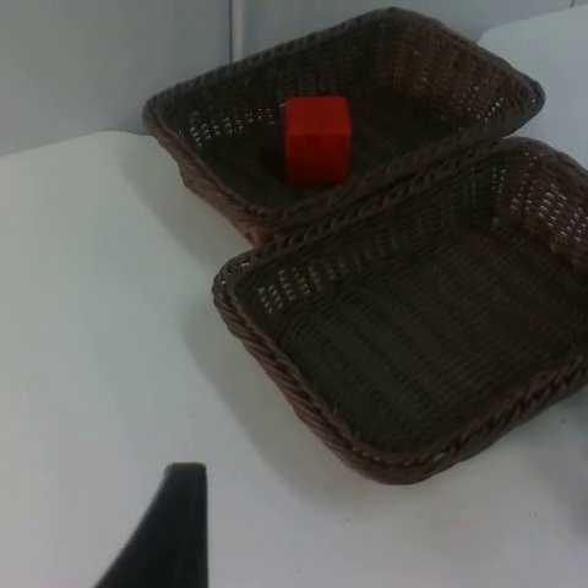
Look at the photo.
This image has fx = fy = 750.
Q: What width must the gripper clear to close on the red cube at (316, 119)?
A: 0.050m.
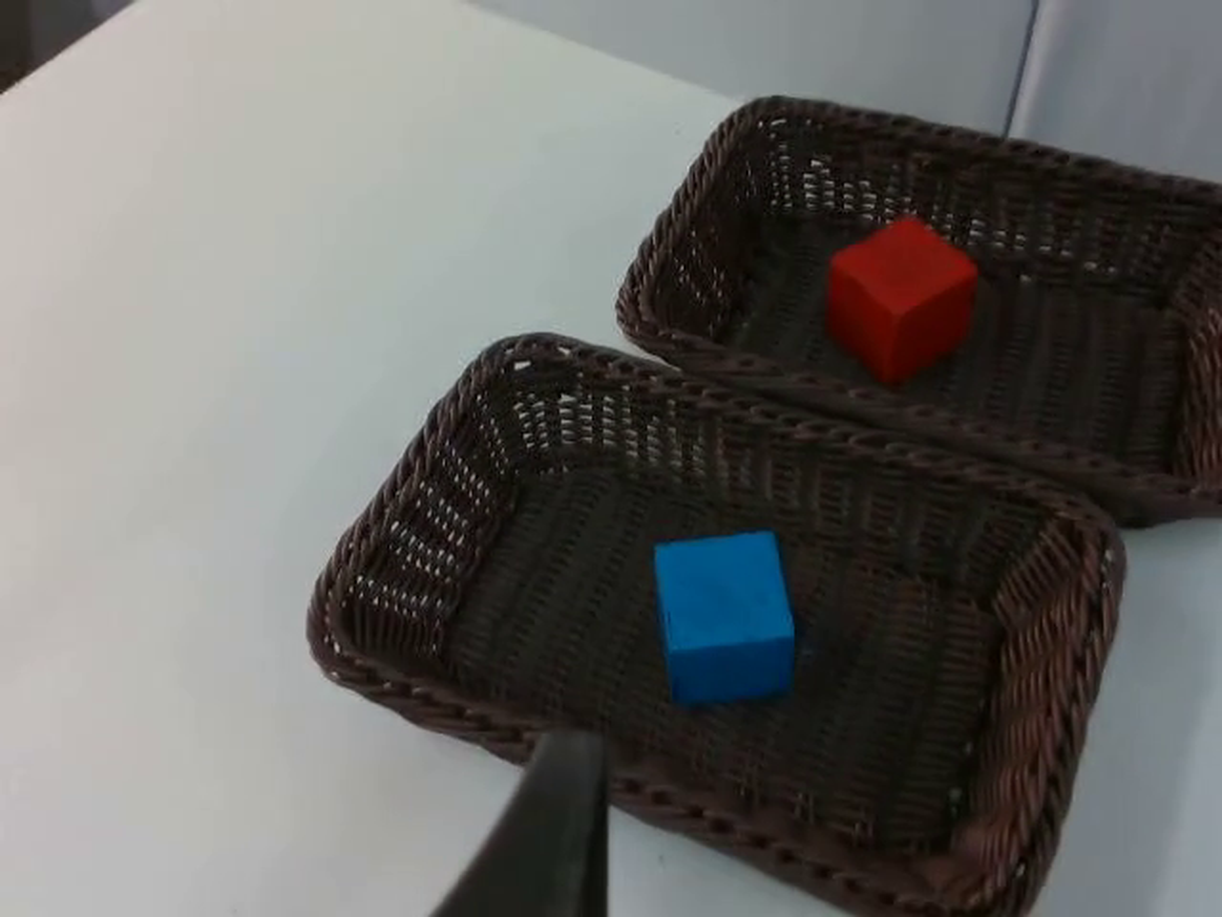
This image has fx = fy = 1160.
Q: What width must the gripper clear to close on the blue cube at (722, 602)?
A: 0.050m.
